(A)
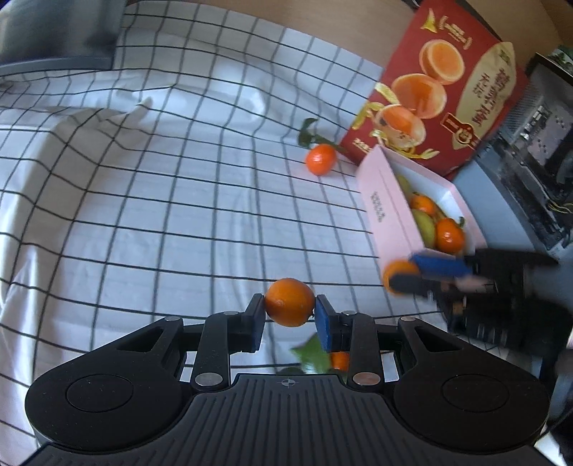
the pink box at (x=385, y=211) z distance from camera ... 323 millimeters.
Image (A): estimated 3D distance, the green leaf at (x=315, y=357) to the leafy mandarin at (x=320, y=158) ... 255 millimeters.
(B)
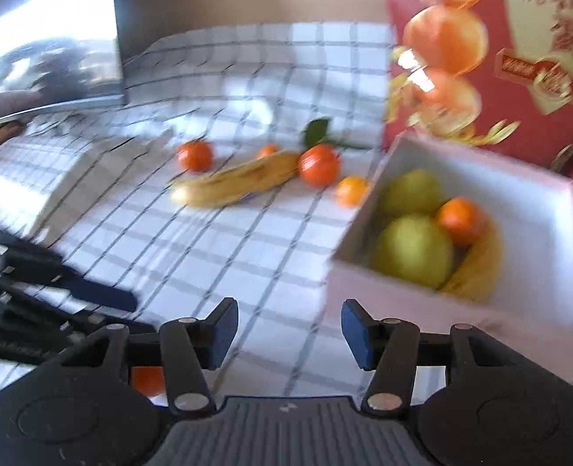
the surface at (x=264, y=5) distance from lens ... 389 millimeters.
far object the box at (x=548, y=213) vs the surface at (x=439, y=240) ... The box at (x=548, y=213).
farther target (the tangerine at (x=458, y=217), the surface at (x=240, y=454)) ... The tangerine at (x=458, y=217).
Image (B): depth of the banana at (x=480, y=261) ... 222 millimeters.
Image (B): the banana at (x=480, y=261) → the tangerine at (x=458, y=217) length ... 40 millimeters.
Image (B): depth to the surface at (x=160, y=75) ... 477 millimeters.
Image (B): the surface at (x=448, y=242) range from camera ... 220 millimeters.
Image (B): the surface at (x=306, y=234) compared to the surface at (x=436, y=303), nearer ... The surface at (x=436, y=303).
